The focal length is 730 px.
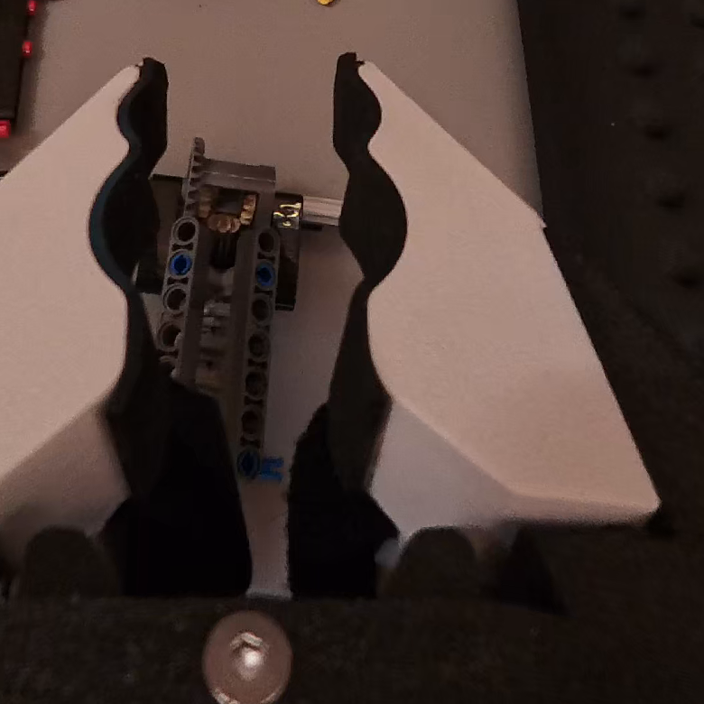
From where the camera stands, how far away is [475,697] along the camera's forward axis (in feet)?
0.188

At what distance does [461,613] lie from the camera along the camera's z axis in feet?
0.198

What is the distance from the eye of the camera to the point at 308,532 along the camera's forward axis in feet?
0.602

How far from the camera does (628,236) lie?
196 millimetres

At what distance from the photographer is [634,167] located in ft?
0.661

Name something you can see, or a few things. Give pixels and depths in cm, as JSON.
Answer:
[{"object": "gear subassembly", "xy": [223, 282], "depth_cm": 17.2}]

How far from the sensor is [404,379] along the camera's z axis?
0.079m
